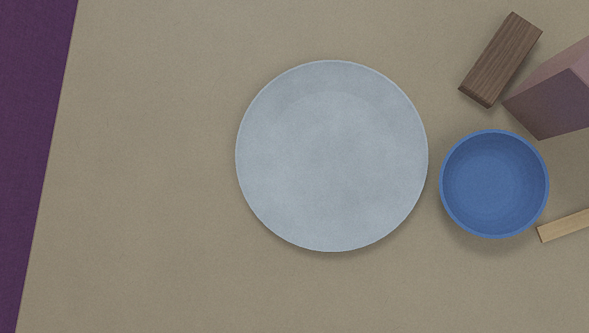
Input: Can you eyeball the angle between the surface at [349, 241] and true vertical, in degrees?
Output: 66 deg
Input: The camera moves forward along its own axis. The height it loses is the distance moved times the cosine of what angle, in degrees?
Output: 4 deg
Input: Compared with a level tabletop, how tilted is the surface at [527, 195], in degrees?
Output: 53 deg
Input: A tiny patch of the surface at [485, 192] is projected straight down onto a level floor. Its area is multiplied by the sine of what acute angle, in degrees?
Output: 90 deg
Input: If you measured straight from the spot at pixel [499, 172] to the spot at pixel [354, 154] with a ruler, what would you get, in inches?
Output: 4.8 inches
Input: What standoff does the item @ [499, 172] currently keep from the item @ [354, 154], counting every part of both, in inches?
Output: 0.5 inches
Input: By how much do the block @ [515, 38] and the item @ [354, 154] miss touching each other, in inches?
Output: 1.6 inches
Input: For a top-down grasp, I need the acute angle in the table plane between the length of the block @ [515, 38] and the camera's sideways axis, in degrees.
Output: 55 deg
